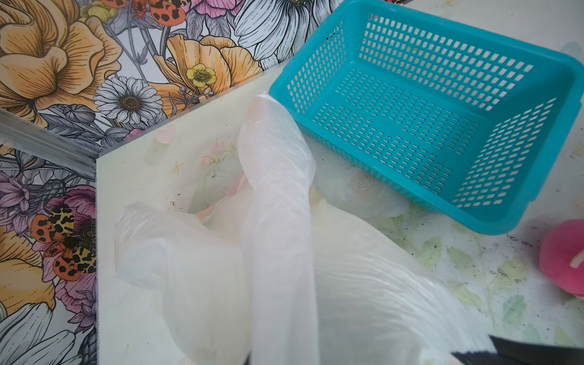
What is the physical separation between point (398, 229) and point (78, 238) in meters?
0.649

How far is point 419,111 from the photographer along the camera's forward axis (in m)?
0.387

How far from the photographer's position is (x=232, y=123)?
0.467 m

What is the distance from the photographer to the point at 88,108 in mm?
441

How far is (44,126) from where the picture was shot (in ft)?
1.428

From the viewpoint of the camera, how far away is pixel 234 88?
1.705ft

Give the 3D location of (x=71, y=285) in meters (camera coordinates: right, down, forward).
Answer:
(-0.419, 0.203, 0.403)

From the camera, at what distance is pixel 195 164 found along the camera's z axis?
1.472 ft

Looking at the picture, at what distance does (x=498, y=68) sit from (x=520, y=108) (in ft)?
0.218

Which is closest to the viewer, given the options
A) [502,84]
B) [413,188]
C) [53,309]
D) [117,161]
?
[413,188]

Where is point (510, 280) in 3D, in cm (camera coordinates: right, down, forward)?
(31.5, 13.6, 28.5)

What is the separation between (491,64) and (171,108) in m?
0.634

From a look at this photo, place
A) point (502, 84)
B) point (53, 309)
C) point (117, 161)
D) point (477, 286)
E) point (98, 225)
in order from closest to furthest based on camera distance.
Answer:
point (477, 286), point (502, 84), point (53, 309), point (98, 225), point (117, 161)

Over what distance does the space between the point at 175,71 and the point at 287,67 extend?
0.264m

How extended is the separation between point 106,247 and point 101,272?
44 mm

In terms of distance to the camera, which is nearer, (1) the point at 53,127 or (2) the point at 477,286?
(2) the point at 477,286

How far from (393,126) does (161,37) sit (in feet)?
1.526

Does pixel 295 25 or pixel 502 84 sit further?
pixel 295 25

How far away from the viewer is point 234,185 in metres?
0.413

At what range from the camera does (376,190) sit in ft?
1.171

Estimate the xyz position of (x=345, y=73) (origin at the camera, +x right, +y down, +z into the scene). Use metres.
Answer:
(0.132, -0.208, 0.447)

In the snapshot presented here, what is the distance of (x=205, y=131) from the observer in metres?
0.472

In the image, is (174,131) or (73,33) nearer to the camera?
(73,33)
